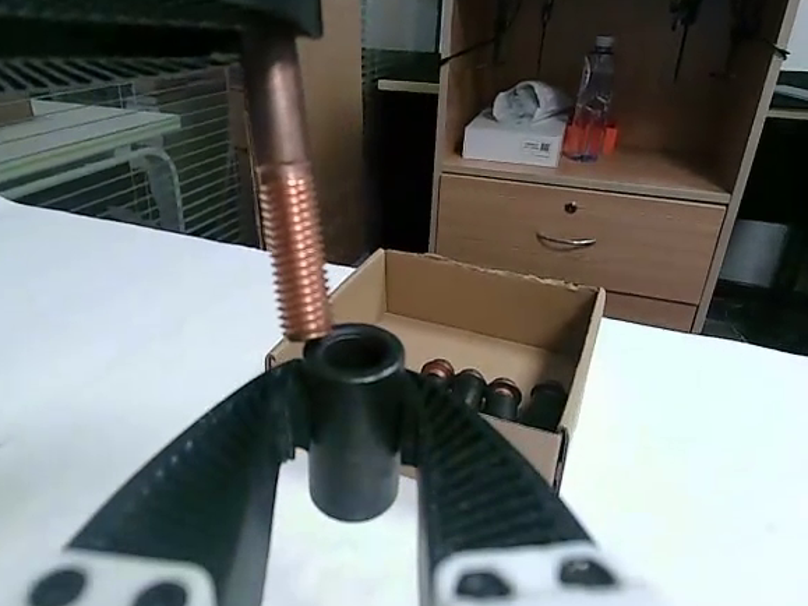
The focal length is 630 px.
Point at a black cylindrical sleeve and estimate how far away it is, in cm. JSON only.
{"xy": [355, 446], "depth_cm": 12.8}
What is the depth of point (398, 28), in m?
1.914
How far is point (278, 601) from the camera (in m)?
0.254
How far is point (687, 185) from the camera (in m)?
1.103
